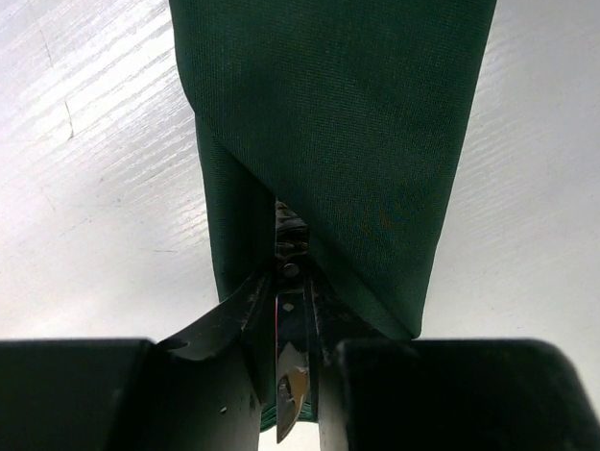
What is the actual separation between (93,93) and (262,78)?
52 millimetres

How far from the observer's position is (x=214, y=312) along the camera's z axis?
95 mm

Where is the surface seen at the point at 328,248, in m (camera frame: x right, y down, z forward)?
(0.011, 0.009, 0.142)

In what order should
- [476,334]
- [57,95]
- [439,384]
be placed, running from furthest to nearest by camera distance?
[476,334]
[57,95]
[439,384]

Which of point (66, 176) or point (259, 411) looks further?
point (66, 176)

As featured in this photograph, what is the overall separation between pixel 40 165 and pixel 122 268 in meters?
0.049

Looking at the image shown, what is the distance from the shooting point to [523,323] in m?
0.184

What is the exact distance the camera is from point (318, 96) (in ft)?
0.373

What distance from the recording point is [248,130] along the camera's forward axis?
0.392 ft

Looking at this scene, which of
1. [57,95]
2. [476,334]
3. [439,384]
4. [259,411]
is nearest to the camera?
[439,384]

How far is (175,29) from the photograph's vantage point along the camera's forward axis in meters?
0.106

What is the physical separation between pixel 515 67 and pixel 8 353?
13.8 centimetres

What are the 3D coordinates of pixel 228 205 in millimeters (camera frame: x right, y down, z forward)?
(-25, -7, 132)

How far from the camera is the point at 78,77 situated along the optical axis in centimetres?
11.3

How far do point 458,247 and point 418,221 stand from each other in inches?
1.19

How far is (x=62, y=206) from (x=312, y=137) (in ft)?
0.310

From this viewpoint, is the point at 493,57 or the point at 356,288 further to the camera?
the point at 356,288

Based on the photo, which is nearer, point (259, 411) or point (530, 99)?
point (259, 411)

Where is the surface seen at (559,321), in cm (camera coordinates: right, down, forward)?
(13.0, 4.8, 18.5)

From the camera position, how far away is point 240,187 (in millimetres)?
130

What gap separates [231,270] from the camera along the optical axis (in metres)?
0.146

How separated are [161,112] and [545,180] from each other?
13.9 centimetres

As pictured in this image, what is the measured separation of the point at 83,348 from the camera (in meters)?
0.034
